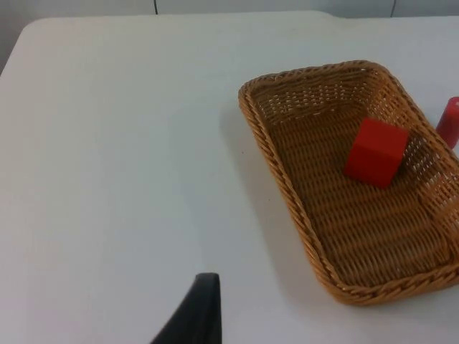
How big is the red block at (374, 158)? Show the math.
Physical span: about 6.6 cm
Edges: (366, 182), (386, 124)
Span in pixels = sqrt((386 - 366)^2 + (182 - 124)^2) = 61 px
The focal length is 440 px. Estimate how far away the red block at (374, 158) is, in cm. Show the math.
Depth = focal length * physical span / span in pixels = 440 * 6.6 / 61 = 47.6 cm
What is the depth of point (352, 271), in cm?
42.2
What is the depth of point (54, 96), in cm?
60.9
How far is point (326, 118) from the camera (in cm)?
56.5
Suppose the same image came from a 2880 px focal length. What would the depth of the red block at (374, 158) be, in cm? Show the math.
Depth = focal length * physical span / span in pixels = 2880 * 6.6 / 61 = 311.6 cm
